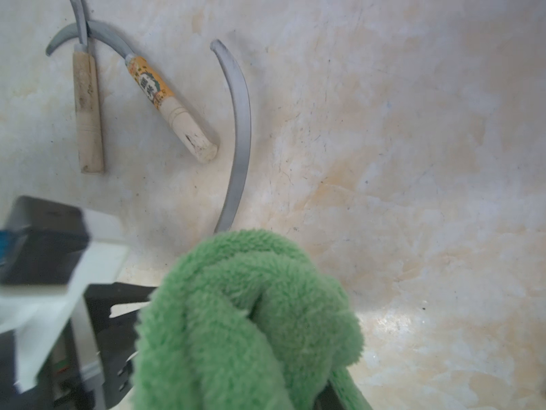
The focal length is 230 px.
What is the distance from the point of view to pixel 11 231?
0.304 feet

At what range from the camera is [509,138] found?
16.8cm

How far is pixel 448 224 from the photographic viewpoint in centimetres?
18.0

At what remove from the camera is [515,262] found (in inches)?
6.65

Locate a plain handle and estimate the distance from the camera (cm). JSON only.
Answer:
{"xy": [88, 113], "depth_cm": 26.5}

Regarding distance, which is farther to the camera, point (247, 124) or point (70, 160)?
point (70, 160)

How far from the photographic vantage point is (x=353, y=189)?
0.200 meters

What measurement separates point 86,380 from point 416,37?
30.6 cm

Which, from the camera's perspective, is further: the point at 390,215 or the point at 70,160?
the point at 70,160

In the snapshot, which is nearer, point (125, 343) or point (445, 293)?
point (125, 343)

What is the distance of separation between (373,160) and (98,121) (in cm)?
30.6

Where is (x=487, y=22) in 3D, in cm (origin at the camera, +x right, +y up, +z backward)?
(14.8, 11.7, -16.9)

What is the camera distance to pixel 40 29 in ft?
1.000

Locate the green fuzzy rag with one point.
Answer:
(245, 318)

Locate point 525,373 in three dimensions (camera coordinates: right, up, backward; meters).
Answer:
(0.190, -0.118, -0.169)

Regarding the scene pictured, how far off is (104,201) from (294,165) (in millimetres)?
247

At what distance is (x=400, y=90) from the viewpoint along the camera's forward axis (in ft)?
0.612

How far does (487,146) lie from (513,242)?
0.067 m

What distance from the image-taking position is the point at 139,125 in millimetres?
265
